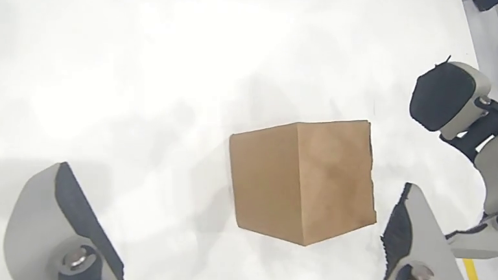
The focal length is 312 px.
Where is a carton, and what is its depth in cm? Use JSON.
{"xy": [303, 183], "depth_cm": 20.0}
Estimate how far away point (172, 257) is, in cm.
22.9
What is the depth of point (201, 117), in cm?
24.5
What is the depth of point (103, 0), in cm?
20.2
